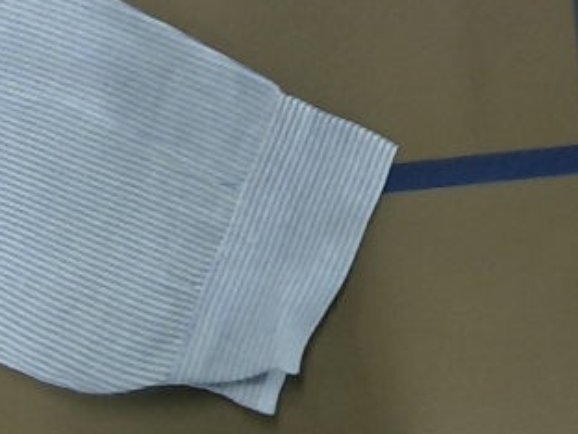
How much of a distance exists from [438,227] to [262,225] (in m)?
0.06

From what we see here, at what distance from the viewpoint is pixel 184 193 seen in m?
0.30

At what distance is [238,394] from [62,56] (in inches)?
5.31

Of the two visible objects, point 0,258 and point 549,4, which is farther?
point 0,258

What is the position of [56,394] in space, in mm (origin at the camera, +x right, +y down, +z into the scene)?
(-84, 64, 315)

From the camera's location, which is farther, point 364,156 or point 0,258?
point 0,258

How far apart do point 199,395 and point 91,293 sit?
52 mm

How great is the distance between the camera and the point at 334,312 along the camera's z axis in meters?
0.30

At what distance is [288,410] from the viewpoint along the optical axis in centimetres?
30.4

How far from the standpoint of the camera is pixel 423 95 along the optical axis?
291mm

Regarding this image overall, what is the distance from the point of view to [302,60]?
29.6cm

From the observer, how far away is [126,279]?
30.1 cm

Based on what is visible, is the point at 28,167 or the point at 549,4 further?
the point at 28,167

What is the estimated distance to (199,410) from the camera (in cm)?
30.8

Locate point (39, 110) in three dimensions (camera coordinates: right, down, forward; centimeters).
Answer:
(-9.0, -3.8, 30.8)

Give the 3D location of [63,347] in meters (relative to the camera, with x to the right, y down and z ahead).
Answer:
(-0.078, 0.045, 0.301)

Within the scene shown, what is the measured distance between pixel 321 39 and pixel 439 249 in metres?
0.08

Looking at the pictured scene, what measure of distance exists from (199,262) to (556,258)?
12.1cm

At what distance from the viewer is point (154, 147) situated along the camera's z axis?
304 mm

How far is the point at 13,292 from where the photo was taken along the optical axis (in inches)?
12.12

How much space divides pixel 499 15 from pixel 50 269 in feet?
0.59
